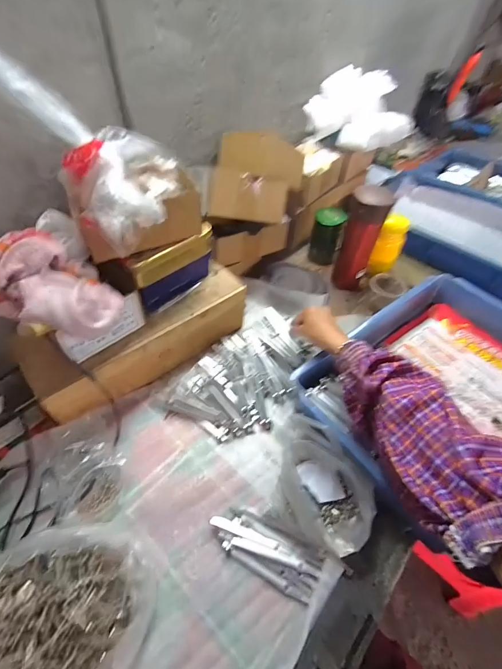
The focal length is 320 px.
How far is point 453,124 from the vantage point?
1.245 meters

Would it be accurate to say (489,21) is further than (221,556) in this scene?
Yes

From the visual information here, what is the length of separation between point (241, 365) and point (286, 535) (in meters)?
0.247

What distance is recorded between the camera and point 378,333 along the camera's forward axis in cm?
58.3

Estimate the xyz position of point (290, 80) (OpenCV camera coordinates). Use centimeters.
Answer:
(7.8, -50.5, 63.2)

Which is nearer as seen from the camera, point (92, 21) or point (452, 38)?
point (92, 21)

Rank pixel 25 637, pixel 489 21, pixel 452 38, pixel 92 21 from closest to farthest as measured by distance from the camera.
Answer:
pixel 25 637 < pixel 92 21 < pixel 452 38 < pixel 489 21

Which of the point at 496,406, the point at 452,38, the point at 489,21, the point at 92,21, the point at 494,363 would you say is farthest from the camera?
the point at 489,21

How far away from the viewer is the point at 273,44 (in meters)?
0.553

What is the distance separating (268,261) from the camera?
734 mm

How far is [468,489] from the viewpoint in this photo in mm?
273

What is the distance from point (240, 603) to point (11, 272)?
0.466m

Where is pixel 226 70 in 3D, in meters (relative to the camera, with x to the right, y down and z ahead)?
(-0.040, -0.434, 0.521)

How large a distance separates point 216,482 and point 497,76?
1920 mm

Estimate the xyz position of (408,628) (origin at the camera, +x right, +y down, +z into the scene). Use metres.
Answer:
(0.406, 0.762, 0.837)

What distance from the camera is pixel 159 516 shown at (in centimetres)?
41.2

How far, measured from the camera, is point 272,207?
1.923 feet

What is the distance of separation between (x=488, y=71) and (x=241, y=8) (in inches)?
56.96

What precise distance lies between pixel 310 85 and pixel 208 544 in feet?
2.840

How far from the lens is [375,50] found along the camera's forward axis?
3.372 ft

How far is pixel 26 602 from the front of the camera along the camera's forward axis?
0.327 m

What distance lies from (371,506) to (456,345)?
1.248 ft

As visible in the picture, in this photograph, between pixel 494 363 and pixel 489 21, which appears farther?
pixel 489 21
